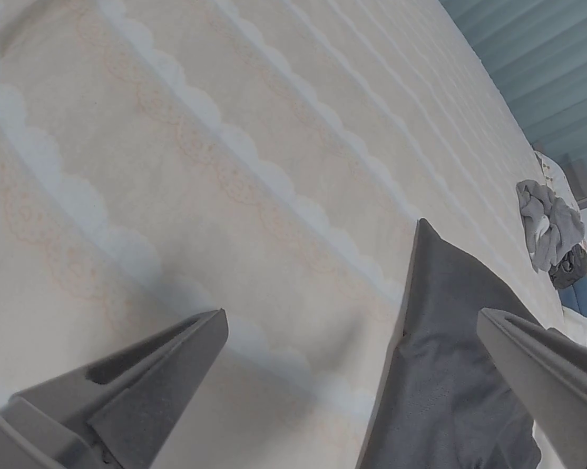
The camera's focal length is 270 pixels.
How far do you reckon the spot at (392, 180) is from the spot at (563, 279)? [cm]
I'd say 69.8 centimetres.
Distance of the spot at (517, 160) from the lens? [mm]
Its depth is about 607 millimetres.
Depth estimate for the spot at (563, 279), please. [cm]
Approximately 50.6 centimetres.
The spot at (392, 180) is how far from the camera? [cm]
Estimated at 21.7 centimetres.
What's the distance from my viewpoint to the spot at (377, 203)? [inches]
The depth is 7.9 inches.
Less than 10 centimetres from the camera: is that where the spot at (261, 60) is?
Nope
